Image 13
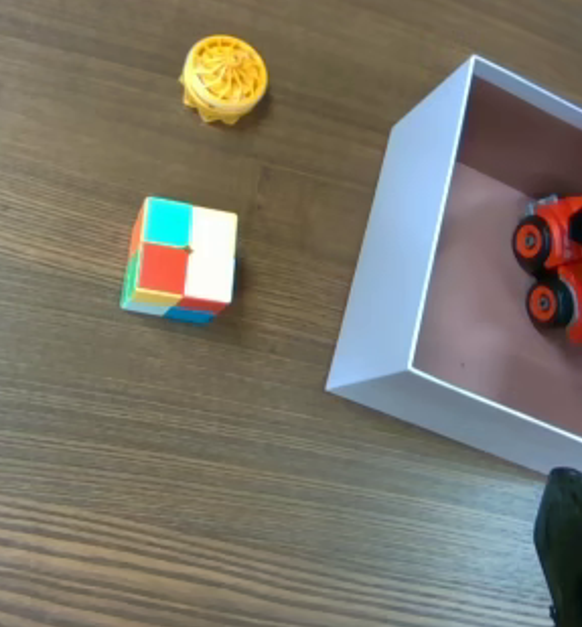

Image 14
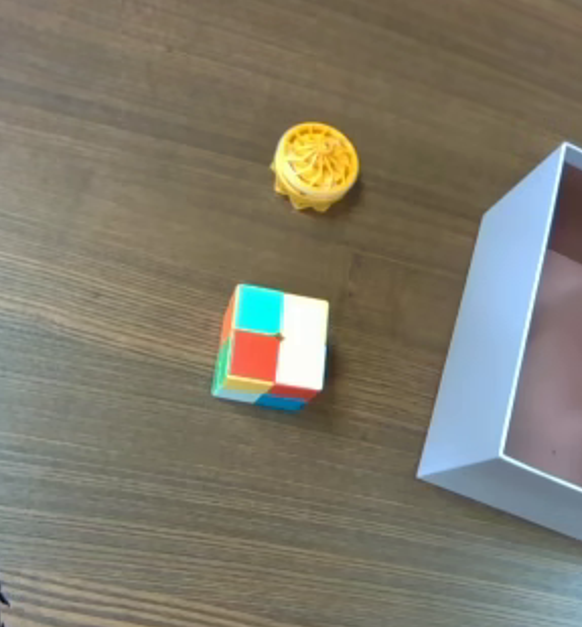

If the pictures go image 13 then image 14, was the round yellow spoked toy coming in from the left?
yes
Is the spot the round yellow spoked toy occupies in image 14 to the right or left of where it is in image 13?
right
